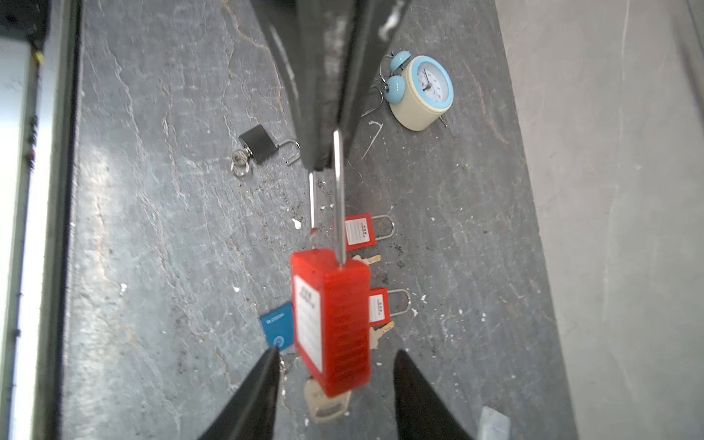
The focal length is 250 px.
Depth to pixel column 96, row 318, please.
Approximately 203 millimeters.
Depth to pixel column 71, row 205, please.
Approximately 209 millimeters.
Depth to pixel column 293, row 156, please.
Approximately 299 millimeters.
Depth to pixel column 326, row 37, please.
Approximately 75 millimeters.
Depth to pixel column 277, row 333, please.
Approximately 247 millimeters.
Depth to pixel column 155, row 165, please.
Approximately 237 millimeters.
